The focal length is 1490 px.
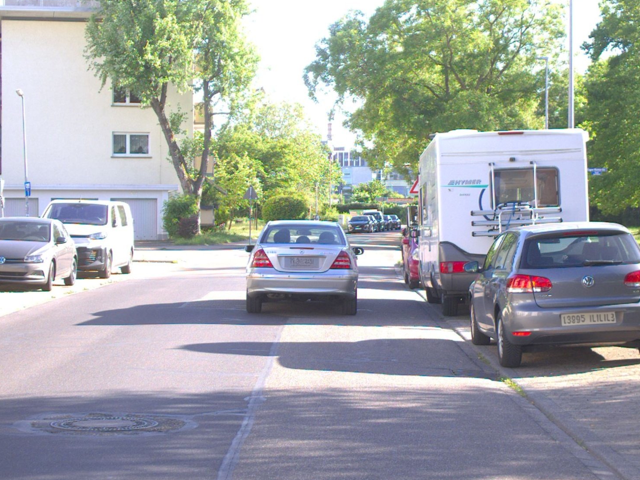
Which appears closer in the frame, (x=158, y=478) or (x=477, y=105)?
(x=158, y=478)

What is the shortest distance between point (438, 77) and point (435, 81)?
407 centimetres

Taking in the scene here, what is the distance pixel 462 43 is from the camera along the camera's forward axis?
71.1m

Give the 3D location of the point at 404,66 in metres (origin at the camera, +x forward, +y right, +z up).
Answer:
(68.64, 3.88, 7.94)

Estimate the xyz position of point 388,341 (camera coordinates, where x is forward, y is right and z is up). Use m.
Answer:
(18.33, 0.83, -1.24)

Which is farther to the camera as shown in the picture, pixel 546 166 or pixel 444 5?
pixel 444 5

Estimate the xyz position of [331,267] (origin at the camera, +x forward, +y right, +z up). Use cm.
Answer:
(2124, 17, -38)

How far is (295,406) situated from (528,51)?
202 feet

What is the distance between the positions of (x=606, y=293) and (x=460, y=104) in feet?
181

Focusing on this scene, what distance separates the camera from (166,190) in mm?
75376

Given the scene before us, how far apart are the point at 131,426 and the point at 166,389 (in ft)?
6.66

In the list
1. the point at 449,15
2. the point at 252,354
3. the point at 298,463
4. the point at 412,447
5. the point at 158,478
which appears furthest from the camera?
the point at 449,15

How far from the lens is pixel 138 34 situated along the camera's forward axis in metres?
72.9

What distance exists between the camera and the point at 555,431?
1125 centimetres

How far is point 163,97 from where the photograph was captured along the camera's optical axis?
74.6 m

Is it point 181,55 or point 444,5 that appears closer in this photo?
point 444,5

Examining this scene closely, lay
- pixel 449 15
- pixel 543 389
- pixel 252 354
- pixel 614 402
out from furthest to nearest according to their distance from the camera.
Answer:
pixel 449 15 → pixel 252 354 → pixel 543 389 → pixel 614 402

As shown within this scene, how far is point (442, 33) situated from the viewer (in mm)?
68872

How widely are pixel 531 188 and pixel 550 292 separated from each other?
38.3ft

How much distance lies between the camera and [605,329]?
49.7 feet

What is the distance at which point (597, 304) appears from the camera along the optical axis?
15.2m

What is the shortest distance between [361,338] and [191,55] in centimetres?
5733

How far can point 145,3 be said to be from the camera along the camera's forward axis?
75.2 meters
